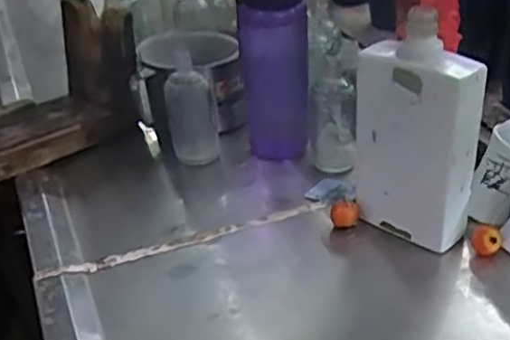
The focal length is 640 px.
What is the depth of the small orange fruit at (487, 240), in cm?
60.5
